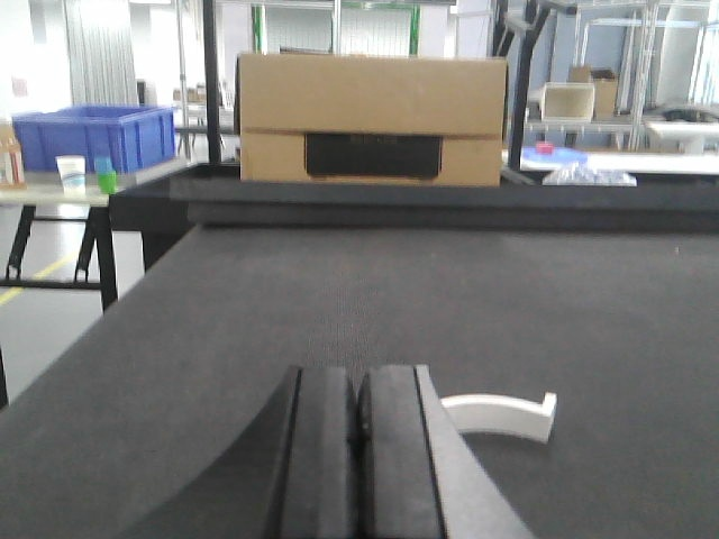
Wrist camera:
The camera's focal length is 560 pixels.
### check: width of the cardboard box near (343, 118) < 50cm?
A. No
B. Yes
B

